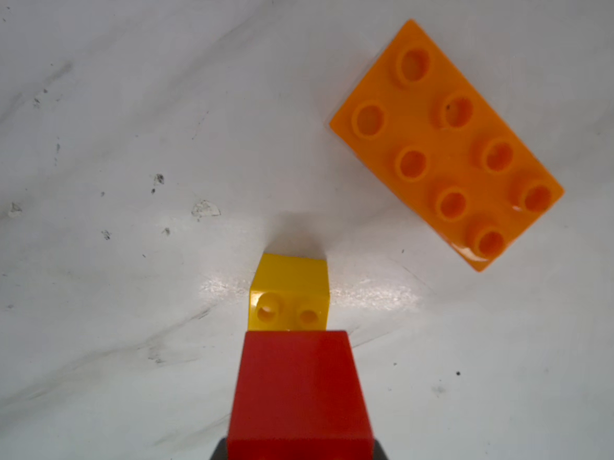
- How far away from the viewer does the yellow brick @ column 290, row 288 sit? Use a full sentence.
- From the viewpoint of this photo, the yellow brick @ column 290, row 288 is 13.6 cm away.
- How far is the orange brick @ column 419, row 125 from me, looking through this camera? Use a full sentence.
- The range from the camera to the orange brick @ column 419, row 125 is 9.6 cm.
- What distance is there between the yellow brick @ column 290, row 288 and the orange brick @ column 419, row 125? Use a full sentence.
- Measured point to point, the yellow brick @ column 290, row 288 and the orange brick @ column 419, row 125 are 7.0 cm apart.
